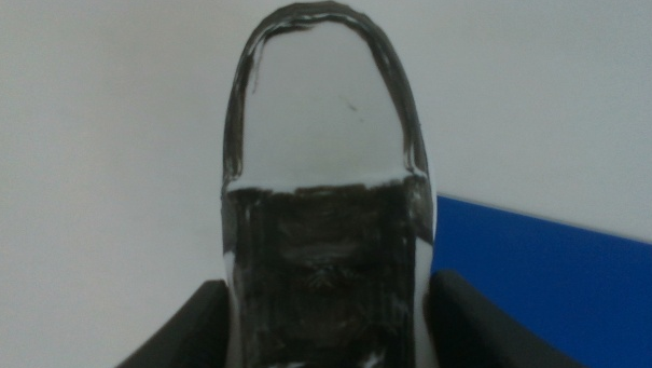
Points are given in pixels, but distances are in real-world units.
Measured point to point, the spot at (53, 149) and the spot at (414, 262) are 17.3 centimeters apart.
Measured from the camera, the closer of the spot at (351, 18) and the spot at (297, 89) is the spot at (297, 89).
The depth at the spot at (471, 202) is 21.9 centimeters.
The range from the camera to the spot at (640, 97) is 21.9 centimeters.
